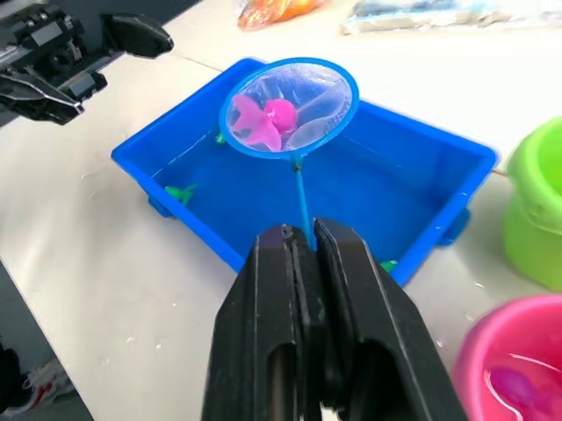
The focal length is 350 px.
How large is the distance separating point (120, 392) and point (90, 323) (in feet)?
0.278

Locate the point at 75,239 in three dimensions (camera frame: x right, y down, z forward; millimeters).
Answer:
(-255, 38, 420)

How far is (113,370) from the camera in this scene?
0.307 m

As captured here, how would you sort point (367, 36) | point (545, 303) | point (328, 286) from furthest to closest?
point (367, 36) → point (545, 303) → point (328, 286)

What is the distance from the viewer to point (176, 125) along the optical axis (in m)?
0.380

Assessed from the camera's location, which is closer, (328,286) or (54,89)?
(328,286)

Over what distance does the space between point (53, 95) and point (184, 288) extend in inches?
7.95

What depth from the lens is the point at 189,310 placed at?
32.5 centimetres

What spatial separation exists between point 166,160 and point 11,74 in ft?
0.593

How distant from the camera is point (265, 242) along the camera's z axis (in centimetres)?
7.5

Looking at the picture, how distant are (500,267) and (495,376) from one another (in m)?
0.095

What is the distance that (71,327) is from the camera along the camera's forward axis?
1.120 feet

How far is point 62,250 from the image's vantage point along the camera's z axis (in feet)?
1.356

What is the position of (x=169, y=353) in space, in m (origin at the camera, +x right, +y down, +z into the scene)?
(-0.101, 0.130, 0.306)

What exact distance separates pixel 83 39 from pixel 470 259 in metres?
0.354

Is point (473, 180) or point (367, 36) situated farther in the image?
point (367, 36)

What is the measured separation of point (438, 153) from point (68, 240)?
16.79 inches

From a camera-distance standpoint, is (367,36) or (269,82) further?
(367,36)

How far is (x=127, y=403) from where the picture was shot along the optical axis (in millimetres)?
285

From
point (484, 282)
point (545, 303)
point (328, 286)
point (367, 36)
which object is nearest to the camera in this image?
point (328, 286)

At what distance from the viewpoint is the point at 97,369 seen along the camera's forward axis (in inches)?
12.13

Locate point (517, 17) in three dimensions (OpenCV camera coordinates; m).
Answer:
(0.338, -0.274, 0.485)

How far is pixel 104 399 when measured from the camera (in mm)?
289
